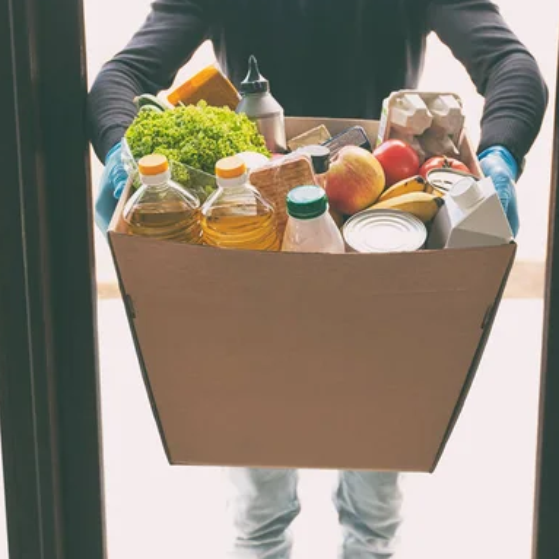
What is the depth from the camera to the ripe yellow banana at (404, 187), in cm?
109.4
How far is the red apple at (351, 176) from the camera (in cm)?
109.5
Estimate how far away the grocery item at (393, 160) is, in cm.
115.2
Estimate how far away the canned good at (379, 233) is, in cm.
102.7
